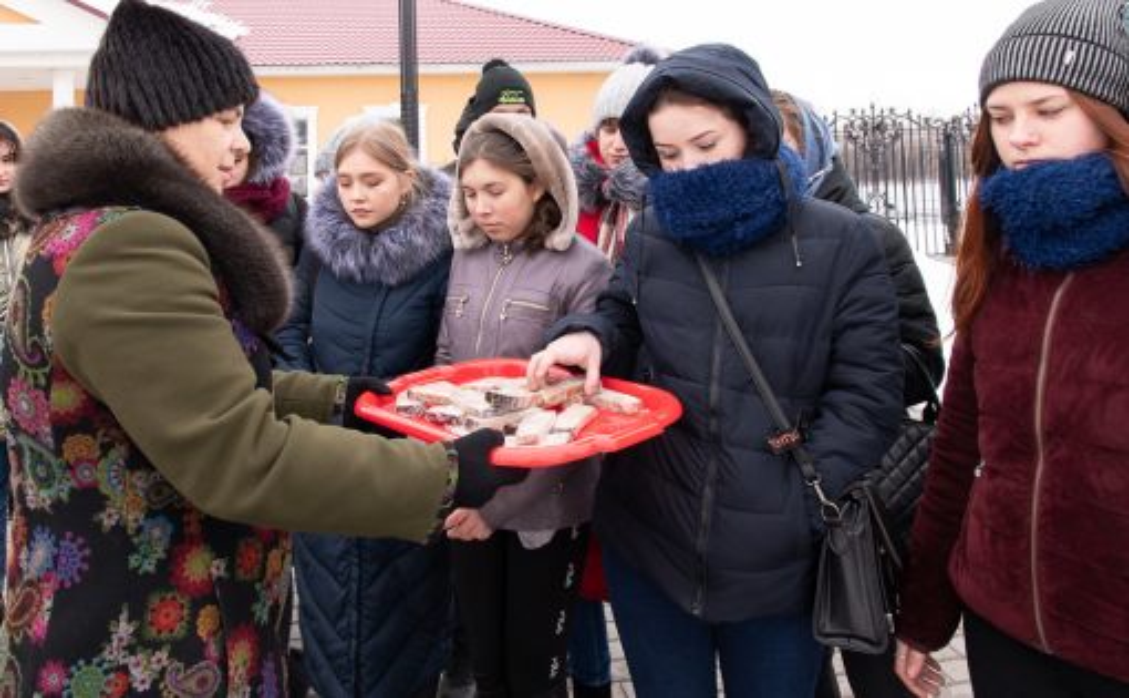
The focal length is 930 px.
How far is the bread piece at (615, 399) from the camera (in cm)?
224.4
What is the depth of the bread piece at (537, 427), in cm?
204.9
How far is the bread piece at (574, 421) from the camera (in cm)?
213.3
